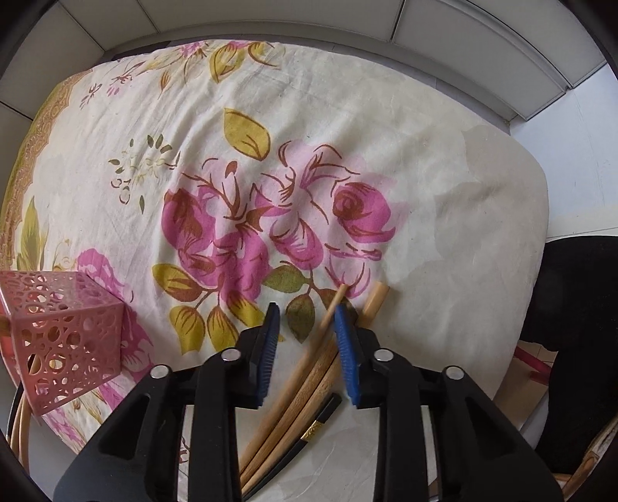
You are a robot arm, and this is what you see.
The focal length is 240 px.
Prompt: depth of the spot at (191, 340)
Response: 5.1 inches.

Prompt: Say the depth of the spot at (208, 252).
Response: 5.2 inches.

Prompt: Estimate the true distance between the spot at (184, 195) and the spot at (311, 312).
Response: 4.2 inches.

